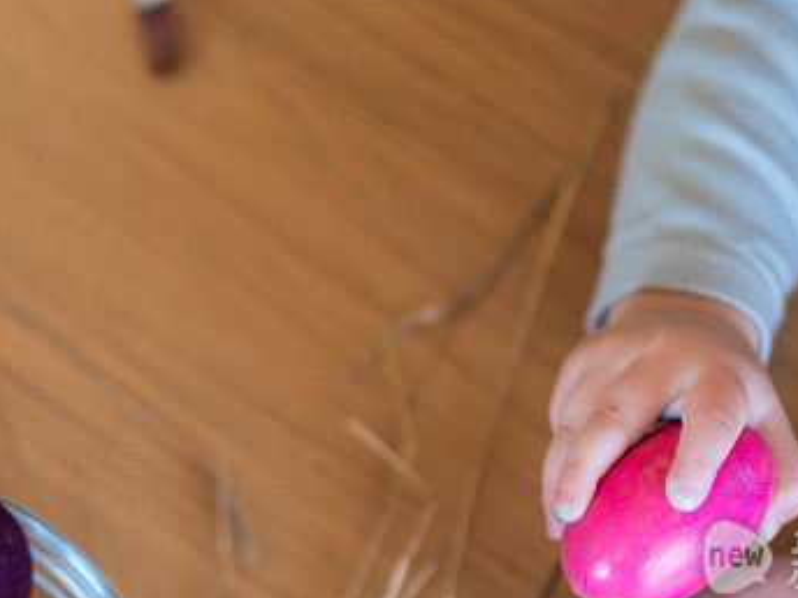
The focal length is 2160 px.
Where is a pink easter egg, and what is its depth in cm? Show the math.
Position in the image: (655, 529)
Endpoints: (574, 589), (766, 446)
Size in pixels = √((766 − 574)² + (589 − 446)²) = 239 px
Actual size ≈ 6.1 cm
Distance = focal length × actual size / size in pixels = 2160 × 6.1 / 239 = 55.1 cm
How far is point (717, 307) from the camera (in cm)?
59.9
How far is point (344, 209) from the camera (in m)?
0.62
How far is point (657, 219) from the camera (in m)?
0.60
